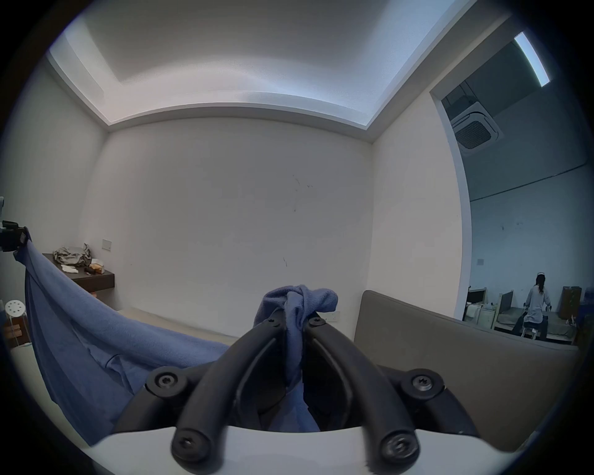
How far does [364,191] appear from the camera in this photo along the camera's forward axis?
1.419m

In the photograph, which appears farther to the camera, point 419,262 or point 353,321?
point 353,321

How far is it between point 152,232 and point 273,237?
105.4 centimetres

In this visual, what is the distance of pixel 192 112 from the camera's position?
1.177 meters

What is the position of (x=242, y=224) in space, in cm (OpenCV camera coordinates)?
(-40.6, -9.6, 125.6)

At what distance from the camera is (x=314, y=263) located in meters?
1.307

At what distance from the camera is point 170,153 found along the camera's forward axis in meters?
1.207

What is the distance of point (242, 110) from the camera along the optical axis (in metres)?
1.230

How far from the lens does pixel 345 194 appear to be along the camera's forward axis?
1.389 meters

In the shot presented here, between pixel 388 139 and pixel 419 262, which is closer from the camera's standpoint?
pixel 419 262

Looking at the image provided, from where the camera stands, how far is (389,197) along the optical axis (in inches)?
46.63

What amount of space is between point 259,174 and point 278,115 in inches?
23.15

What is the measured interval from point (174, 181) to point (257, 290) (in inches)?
45.00

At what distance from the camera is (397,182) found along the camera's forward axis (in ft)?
3.593

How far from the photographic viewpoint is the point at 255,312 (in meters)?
1.212

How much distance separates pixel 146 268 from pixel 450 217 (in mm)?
2095

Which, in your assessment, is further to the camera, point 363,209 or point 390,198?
point 363,209

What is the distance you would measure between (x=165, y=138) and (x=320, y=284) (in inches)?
77.38

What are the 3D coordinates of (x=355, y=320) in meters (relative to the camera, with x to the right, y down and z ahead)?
(0.488, 0.693, 1.311)

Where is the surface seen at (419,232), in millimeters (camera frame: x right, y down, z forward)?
(704, -34, 849)

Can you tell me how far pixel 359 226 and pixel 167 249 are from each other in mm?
1572
